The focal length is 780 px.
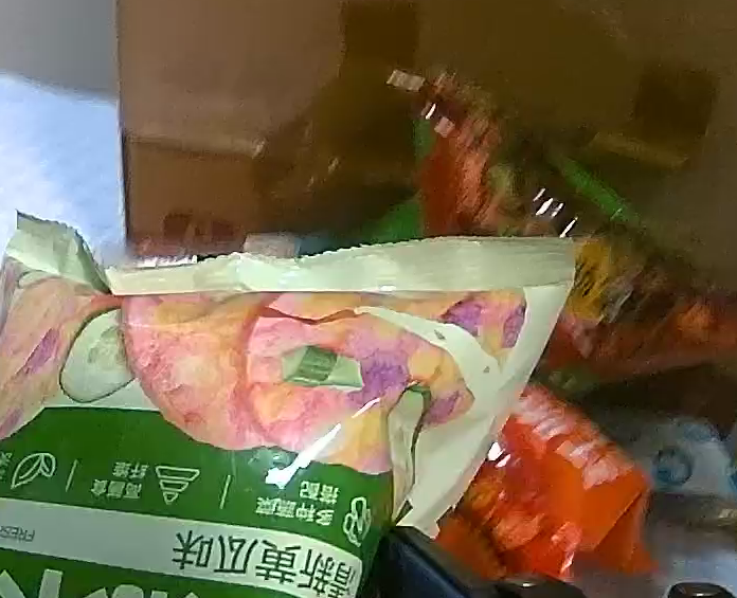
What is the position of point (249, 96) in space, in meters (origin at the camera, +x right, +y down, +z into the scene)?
(-0.046, -0.082, 0.312)

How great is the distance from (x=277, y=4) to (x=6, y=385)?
0.221 m

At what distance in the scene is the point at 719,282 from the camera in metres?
0.300

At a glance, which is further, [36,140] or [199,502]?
[36,140]

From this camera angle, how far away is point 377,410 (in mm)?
114

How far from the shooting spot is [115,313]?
0.370ft

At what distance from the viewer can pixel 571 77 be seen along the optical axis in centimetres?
27.7

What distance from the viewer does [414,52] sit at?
287mm

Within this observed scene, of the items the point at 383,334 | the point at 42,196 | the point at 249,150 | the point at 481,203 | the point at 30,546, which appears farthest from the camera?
the point at 42,196

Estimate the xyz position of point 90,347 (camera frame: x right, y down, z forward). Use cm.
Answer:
(-4.0, 0.7, 10.9)

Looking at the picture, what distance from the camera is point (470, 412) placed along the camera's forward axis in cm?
12.9

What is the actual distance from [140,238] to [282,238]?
0.071 m

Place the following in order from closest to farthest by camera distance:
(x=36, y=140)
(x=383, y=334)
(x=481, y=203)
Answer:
(x=383, y=334), (x=481, y=203), (x=36, y=140)

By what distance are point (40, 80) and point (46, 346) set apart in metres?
1.266

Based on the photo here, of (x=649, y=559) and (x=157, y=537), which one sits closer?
(x=157, y=537)

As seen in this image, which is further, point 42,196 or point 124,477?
point 42,196

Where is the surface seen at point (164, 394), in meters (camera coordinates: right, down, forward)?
(-0.027, 0.013, 0.105)

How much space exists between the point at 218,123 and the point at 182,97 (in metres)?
0.019

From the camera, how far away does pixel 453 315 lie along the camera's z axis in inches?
5.13

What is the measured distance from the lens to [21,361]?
109mm

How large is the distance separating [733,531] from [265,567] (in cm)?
26.5

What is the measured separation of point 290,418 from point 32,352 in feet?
0.131

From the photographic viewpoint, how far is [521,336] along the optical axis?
13.6cm
